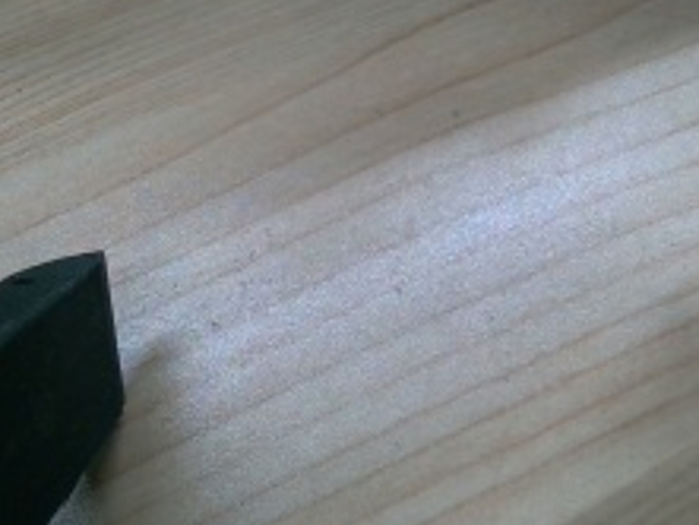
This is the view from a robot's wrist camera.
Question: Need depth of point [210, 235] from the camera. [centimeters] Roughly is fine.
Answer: Approx. 11 centimeters.

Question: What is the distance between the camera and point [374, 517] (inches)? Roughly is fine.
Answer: Approx. 4 inches.

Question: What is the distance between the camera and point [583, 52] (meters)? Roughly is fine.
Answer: Approx. 0.13 meters.

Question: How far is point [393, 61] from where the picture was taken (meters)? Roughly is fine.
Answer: Approx. 0.13 meters.

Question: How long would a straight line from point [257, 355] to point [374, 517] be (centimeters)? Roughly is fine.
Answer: Approx. 3 centimeters.

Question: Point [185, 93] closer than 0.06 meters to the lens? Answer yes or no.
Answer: No.

